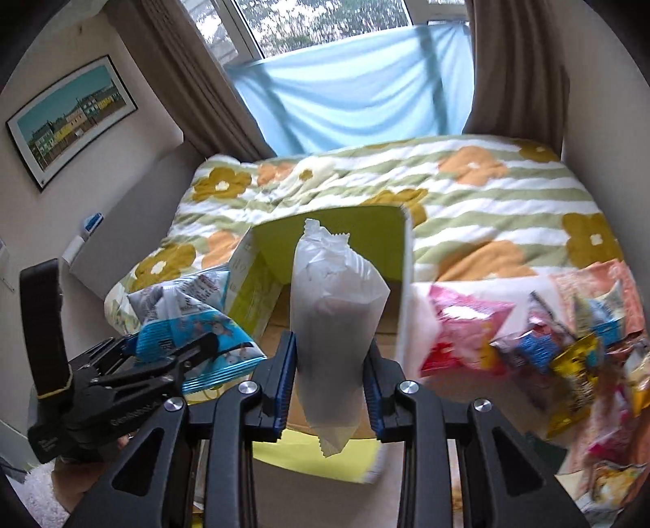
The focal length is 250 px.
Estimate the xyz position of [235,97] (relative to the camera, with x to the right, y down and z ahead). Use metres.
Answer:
(-0.505, -1.010, 1.057)

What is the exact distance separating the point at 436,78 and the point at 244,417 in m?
1.491

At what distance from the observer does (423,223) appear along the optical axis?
678 millimetres

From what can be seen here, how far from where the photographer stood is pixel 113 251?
2.740 feet

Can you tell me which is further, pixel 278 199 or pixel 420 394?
pixel 278 199

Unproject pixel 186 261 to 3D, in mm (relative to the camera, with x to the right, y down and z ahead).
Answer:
(-530, -65, 846)

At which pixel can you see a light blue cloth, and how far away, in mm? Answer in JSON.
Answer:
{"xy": [358, 89], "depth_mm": 1056}

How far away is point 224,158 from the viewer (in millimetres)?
1210

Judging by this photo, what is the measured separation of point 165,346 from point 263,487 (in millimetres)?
251

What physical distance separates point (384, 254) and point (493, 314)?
17.6cm

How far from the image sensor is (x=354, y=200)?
868 mm

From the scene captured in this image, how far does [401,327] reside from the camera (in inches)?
7.93

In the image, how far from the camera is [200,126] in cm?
116.1

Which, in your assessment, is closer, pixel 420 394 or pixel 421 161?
pixel 420 394

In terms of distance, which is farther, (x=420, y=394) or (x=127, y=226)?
(x=127, y=226)

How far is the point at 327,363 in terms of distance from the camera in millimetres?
104

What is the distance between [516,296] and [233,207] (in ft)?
3.481

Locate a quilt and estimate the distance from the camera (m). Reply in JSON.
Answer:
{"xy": [488, 195], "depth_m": 0.652}

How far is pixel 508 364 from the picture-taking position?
0.203 metres
